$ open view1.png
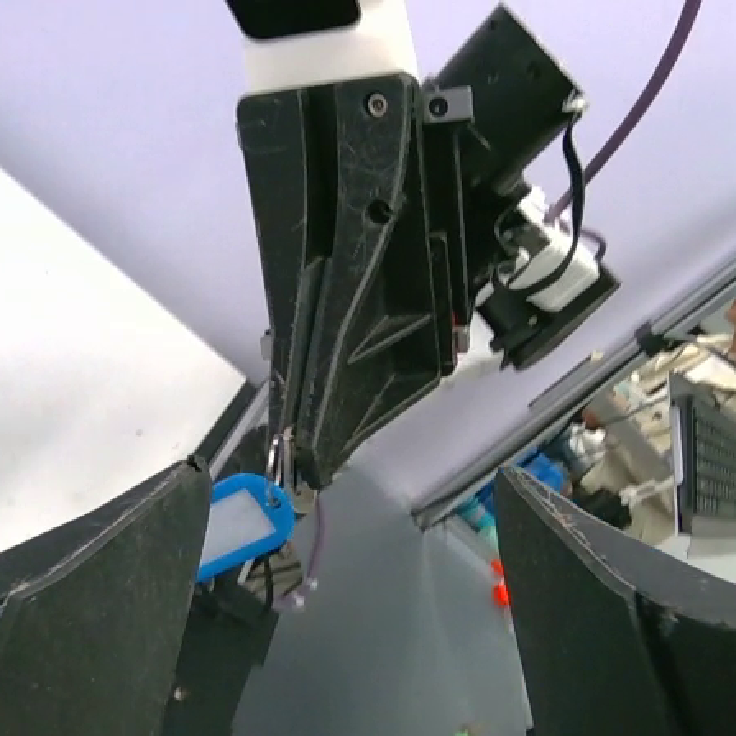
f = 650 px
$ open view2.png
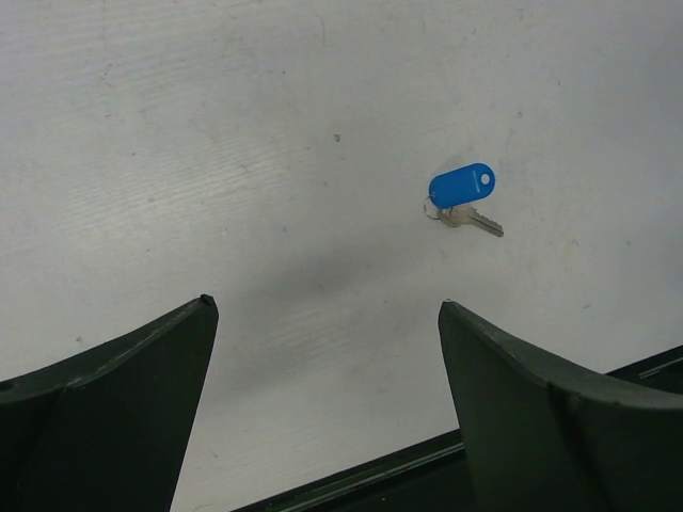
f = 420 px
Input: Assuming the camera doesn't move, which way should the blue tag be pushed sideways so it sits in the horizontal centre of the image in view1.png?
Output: right
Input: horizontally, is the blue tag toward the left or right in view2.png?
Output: right
